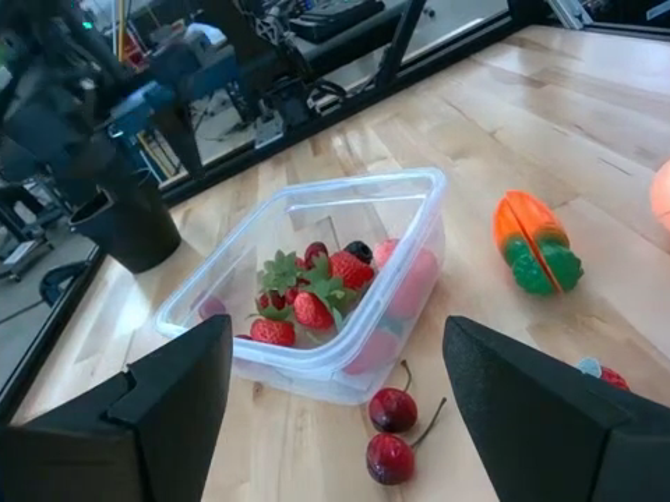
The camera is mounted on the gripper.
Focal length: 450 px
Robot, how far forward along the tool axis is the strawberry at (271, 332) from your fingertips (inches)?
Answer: 7 in.
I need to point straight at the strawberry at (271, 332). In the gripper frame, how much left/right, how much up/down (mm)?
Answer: Left: 29 mm; down: 99 mm.
